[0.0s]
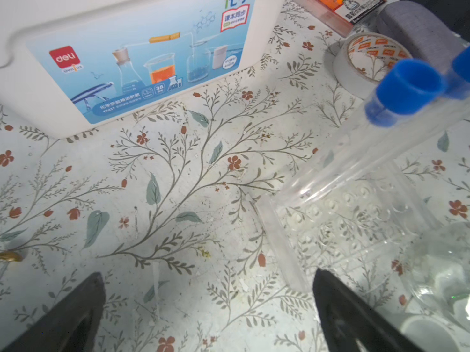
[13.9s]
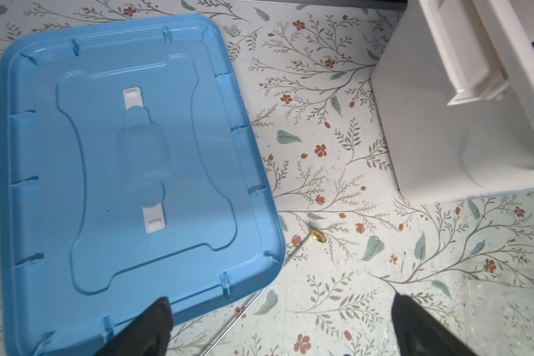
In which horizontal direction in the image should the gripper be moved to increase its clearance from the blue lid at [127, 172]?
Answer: Right.
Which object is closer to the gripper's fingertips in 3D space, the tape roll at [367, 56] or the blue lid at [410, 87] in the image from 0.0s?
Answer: The blue lid.
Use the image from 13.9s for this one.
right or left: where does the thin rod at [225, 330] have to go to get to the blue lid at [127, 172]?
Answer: Left.
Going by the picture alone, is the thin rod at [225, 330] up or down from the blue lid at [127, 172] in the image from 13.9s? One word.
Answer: Down.
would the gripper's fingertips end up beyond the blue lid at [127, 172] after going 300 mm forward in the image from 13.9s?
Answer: Yes.
